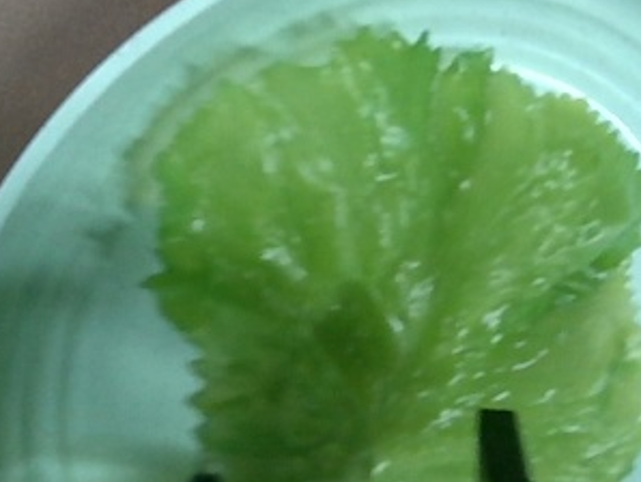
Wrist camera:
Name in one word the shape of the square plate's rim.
Round
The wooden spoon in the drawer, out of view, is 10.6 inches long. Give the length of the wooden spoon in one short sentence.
The wooden spoon is 10.6 inches long.
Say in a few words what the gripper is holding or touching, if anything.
Possibly the leafy green; contact is unclear
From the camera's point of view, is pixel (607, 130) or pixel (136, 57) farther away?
My answer is pixel (607, 130).
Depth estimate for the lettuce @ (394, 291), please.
Approximately 148 mm.
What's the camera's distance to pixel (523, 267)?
I'd estimate 149 mm.
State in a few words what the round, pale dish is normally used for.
Holding or serving food
